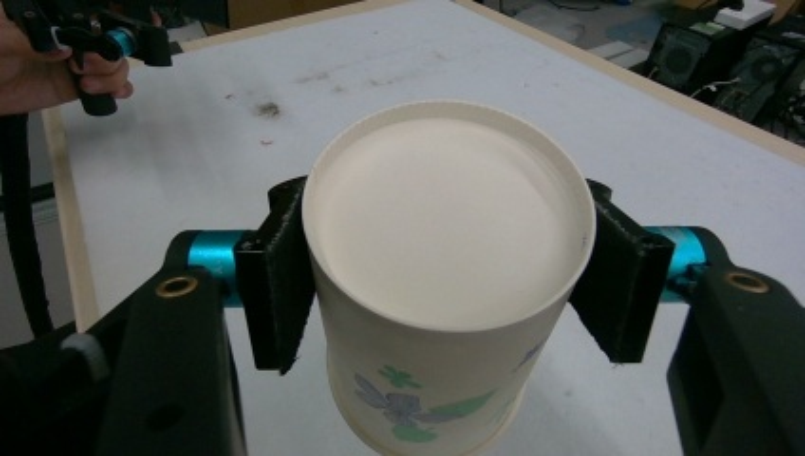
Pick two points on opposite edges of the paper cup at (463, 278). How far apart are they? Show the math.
Actual span ≈ 5.0 cm
Opposite edges: (316, 278), (576, 278)
Apparent span = 576 - 316 = 260 px
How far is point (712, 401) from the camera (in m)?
0.064
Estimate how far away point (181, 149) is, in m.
0.355
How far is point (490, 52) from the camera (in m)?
0.491
